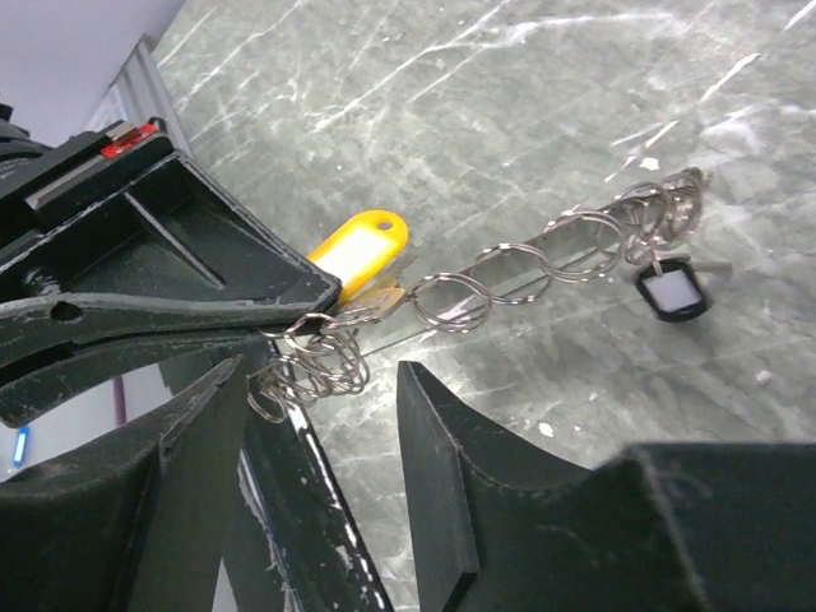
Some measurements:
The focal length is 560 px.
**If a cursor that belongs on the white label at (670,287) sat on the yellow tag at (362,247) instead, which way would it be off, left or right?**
Left

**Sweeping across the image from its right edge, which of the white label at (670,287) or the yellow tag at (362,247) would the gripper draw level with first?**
The white label

